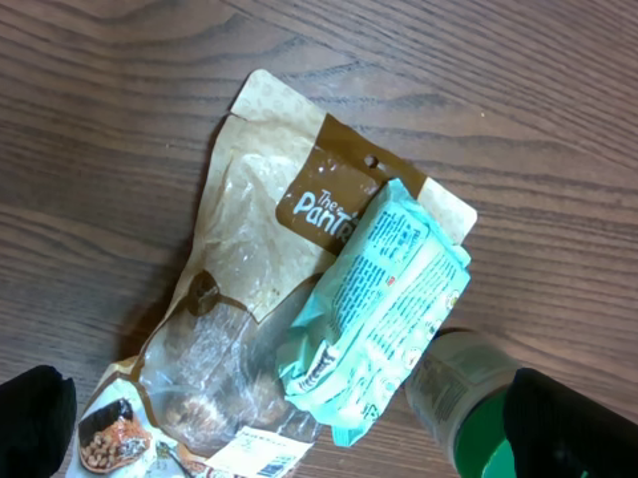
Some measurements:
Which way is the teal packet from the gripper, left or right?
right

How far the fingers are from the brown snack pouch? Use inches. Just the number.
5.3

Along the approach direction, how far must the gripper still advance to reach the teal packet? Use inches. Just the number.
4.4

